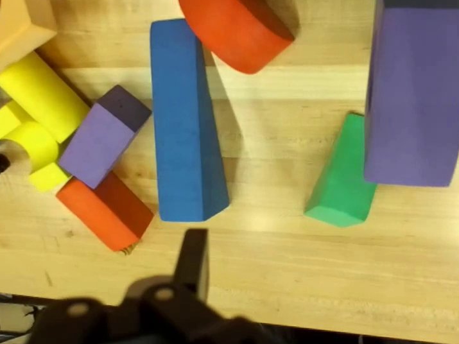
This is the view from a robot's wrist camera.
Input: Tracing a straight line with your finger from the purple block located at (113, 122) toward the green triangular block located at (341, 198), do you move left or right?
Output: Right
Input: Scanning the image column by column from left to right, which do you reach first, the blue block located at (192, 192) or the green triangular block located at (341, 198)?
Output: The blue block
Input: Putting the blue block located at (192, 192) and the purple block located at (113, 122) in a lunchbox without changing their sideways order in the image, on which side does the purple block located at (113, 122) end up: right or left?
Output: Left
Input: If the items were listed from top to bottom as they appear in the image, would the purple block located at (113, 122) come before the blue block located at (192, 192)?
Output: Yes
